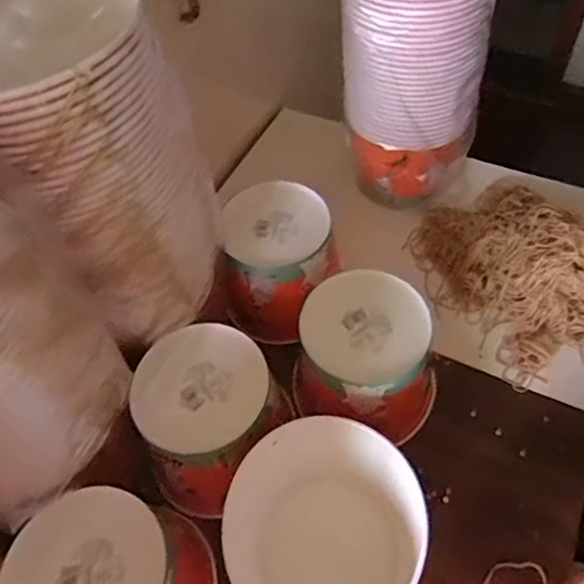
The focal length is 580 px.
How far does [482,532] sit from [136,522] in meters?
0.341

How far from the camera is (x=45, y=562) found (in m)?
0.491

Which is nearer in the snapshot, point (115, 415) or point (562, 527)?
point (115, 415)

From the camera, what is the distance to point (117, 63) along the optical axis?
1.176 ft

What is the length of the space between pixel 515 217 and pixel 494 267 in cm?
8.0

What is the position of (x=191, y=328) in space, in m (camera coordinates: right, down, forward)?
(-0.100, 0.034, 0.582)

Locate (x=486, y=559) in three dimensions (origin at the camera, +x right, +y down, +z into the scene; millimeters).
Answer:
(192, 260, 591)

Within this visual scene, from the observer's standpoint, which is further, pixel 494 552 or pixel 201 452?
pixel 494 552

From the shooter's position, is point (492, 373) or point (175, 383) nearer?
point (175, 383)

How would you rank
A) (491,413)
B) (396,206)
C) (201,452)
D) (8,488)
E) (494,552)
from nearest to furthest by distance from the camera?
1. (8,488)
2. (201,452)
3. (494,552)
4. (491,413)
5. (396,206)

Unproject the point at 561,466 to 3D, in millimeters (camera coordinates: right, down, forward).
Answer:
(288, 184, 630)

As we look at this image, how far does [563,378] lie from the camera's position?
26.94 inches

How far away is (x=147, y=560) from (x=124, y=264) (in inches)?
9.44

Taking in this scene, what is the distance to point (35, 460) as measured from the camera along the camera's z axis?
0.470 meters

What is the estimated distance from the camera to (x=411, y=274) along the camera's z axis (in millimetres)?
790

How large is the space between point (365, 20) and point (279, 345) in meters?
0.398

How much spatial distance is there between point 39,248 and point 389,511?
43.5 cm

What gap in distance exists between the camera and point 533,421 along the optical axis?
65.8 centimetres

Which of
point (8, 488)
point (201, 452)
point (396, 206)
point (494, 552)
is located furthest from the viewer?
point (396, 206)

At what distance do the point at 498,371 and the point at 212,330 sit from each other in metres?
0.350

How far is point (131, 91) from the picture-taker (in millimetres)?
382

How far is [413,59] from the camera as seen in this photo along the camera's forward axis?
2.073 feet

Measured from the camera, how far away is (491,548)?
595 mm
